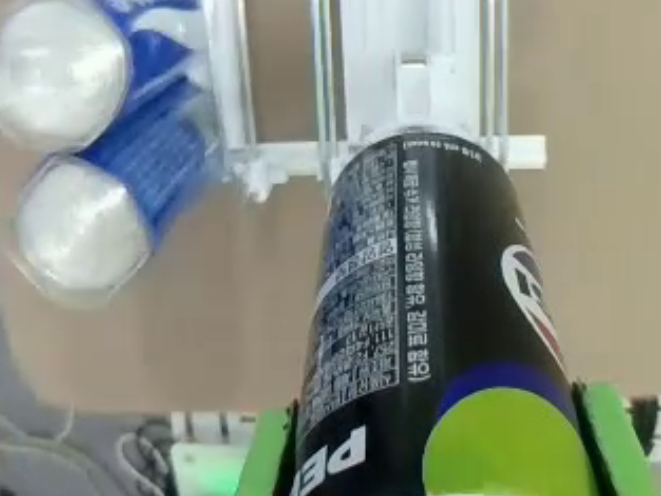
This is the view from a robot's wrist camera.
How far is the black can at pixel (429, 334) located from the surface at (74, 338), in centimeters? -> about 35.3 cm
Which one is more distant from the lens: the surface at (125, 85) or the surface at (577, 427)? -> the surface at (125, 85)
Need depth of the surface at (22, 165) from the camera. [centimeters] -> about 39.5 cm
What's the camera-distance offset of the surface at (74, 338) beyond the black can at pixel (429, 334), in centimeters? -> about 30.6 cm
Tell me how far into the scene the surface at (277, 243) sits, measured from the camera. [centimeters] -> about 40.3 cm
